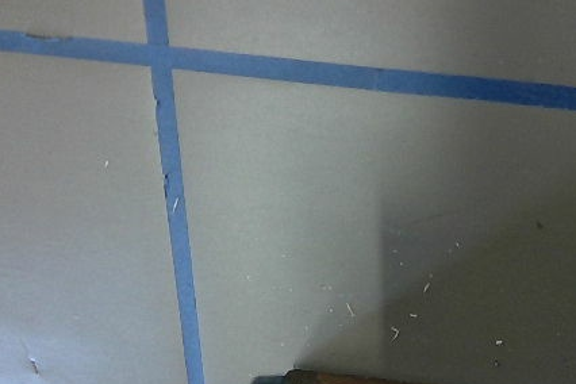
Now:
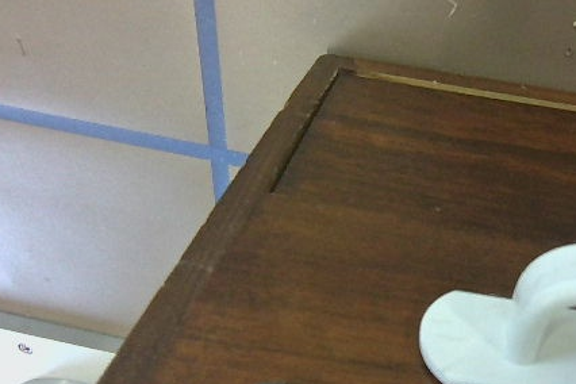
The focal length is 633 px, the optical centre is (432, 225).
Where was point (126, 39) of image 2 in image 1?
[125, 360]
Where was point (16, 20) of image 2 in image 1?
[33, 348]
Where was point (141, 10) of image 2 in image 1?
[138, 339]
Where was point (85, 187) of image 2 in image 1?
out of view
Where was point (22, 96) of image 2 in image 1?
out of view
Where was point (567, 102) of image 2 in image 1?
out of view
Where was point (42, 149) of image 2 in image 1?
out of view
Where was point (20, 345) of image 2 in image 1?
out of view
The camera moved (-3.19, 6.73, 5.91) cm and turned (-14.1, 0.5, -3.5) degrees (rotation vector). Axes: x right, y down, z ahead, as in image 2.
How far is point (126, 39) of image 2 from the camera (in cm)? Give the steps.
In image 1: (125, 360)
Lens distortion: small
With the camera's turn undone = (125, 360) rotated by (14.1, -0.5, 3.5) degrees = (121, 184)
Parallax in y = 184 - 39 = 145 px
Pixels from centre = 184 - 225 = -41 px
Depth = (focal length * move down - pixels from centre * move ahead) / parallax = (633 * 6.73 - (-41) * 5.91) / 145 = (4260.09 - (-242.31)) / 145 = 4502.4 / 145 = 31.1 cm
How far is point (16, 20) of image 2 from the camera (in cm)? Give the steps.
In image 1: (33, 348)
Lens distortion: small
With the camera's turn undone = (33, 348) rotated by (14.1, -0.5, 3.5) degrees = (28, 167)
Parallax in y = 167 - 20 = 147 px
Pixels from centre = 167 - 225 = -58 px
Depth = (focal length * move down - pixels from centre * move ahead) / parallax = (633 * 6.73 - (-58) * 5.91) / 147 = (4260.09 - (-342.78)) / 147 = 4602.87 / 147 = 31.3 cm
